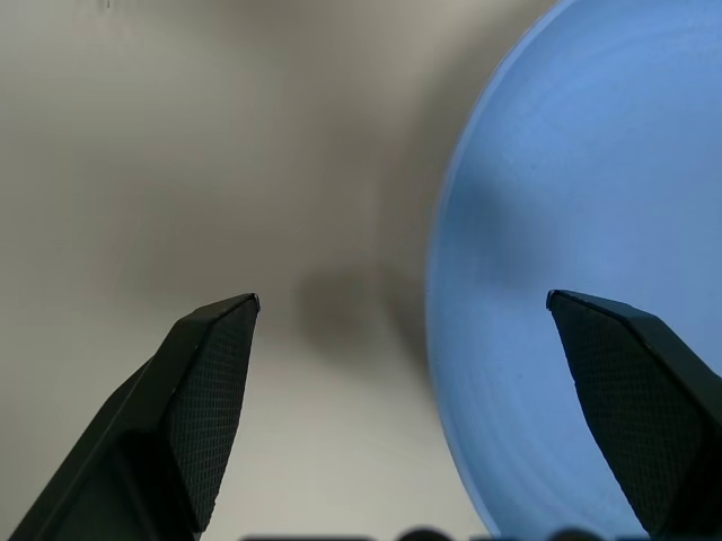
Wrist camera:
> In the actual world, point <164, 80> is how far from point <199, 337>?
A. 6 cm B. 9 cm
B.
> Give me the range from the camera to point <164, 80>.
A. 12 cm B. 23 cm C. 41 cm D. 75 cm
A.
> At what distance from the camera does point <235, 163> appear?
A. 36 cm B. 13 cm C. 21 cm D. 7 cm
B.
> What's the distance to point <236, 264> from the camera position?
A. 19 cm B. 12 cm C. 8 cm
B.
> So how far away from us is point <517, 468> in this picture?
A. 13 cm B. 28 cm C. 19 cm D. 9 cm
A.
